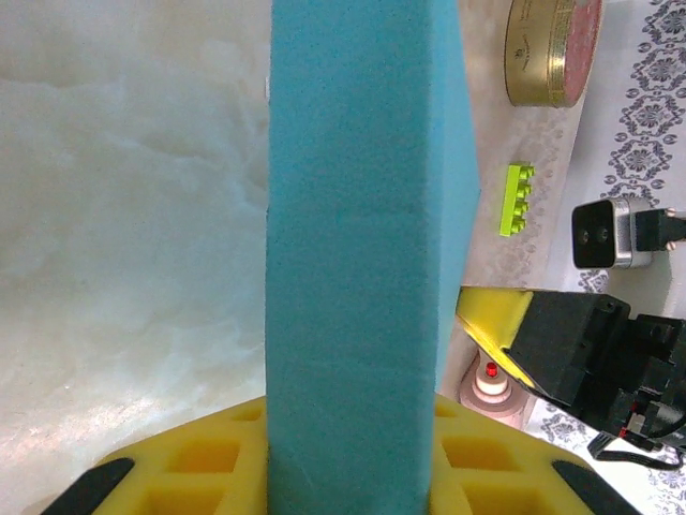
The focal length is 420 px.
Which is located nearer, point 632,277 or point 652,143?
point 632,277

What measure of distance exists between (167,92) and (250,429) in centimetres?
9.3

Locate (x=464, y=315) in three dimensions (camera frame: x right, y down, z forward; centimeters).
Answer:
(7.2, 3.1, 23.6)

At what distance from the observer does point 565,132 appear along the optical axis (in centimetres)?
50.1

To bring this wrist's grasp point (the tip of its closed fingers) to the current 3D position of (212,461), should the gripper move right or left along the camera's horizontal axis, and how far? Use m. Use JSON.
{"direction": "left", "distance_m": 0.022}

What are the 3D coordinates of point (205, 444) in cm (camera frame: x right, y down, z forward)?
(-2.2, 3.1, 7.1)

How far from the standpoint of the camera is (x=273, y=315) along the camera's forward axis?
6.3 cm

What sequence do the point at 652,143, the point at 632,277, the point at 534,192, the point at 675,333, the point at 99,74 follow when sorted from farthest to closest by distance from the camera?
the point at 652,143
the point at 534,192
the point at 632,277
the point at 675,333
the point at 99,74

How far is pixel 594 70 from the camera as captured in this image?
23.80 inches

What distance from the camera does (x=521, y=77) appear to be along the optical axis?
0.988 ft

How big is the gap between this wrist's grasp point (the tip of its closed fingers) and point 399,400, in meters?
0.039

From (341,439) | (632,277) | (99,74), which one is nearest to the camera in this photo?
(341,439)

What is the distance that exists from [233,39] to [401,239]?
10.5 centimetres

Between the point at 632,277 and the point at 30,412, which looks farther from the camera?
the point at 632,277

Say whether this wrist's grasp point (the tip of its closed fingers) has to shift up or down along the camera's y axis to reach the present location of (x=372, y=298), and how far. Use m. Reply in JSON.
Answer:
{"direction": "up", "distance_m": 0.029}

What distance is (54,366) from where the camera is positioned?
0.109m

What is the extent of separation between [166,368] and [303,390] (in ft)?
0.297

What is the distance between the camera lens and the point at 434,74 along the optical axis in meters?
0.053

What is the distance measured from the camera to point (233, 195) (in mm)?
141

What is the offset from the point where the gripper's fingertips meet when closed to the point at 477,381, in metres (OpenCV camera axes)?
(0.123, 0.071, 0.273)

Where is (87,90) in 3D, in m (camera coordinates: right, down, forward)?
(-0.060, -0.041, 0.100)

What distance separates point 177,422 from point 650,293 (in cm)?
24.6

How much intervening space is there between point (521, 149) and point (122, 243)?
35.9cm

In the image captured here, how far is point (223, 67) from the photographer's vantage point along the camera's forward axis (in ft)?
0.418

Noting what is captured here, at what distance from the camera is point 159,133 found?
117 mm

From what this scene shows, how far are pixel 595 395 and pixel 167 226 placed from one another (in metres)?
0.216
